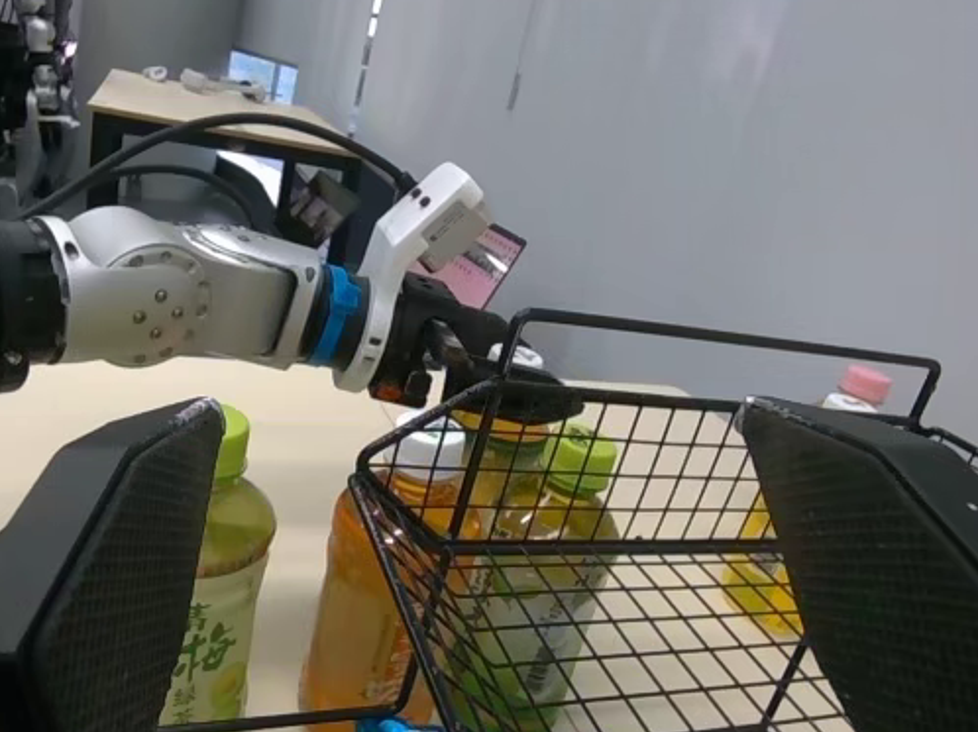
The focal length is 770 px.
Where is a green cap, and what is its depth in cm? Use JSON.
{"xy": [578, 450], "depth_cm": 32.3}
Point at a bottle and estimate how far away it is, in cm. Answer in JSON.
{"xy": [213, 670], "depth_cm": 30.1}
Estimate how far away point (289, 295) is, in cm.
32.9
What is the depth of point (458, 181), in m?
0.342
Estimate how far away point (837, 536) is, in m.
0.080
